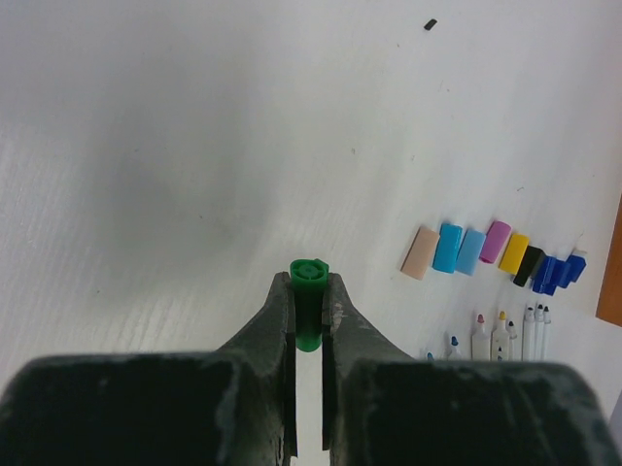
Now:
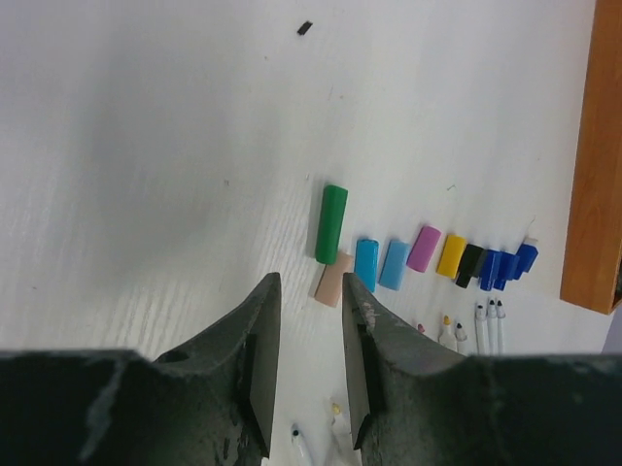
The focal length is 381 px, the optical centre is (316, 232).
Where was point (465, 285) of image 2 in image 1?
[522, 284]
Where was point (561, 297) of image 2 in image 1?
[597, 315]
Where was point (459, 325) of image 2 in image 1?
[511, 323]
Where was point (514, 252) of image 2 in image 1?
[565, 261]
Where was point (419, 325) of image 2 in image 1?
[479, 316]
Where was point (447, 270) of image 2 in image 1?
[509, 266]
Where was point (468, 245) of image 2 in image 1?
[529, 246]
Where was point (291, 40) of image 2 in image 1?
[418, 33]
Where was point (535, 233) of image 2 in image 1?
[584, 246]
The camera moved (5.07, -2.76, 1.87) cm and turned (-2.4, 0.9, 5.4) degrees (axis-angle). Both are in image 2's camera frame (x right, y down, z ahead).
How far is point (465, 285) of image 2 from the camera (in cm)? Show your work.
Match in image 1: (522, 284)
Lens distortion: small
With the camera's turn undone = (522, 284) rotated by (2.4, -0.9, -5.4) degrees = (517, 248)
Shift in x = 517 - 465 = 52 px
Pixels from centre = 517 - 316 = 201 px
Depth = (focal length × move right - pixels from centre × move ahead) / shift = (381 × 5.07 - 201 × 1.87) / 52 = (1931.67 - 375.87) / 52 = 1555.8 / 52 = 29.9 cm
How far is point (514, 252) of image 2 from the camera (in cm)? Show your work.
Match in image 1: (565, 261)
Lens distortion: small
With the camera's turn undone = (565, 261) rotated by (2.4, -0.9, -5.4) degrees = (557, 222)
Shift in x = 557 - 514 = 43 px
Pixels from centre = 557 - 316 = 241 px
Depth = (focal length × move right - pixels from centre × move ahead) / shift = (381 × 5.07 - 241 × 1.87) / 43 = (1931.67 - 450.67) / 43 = 1481 / 43 = 34.4 cm
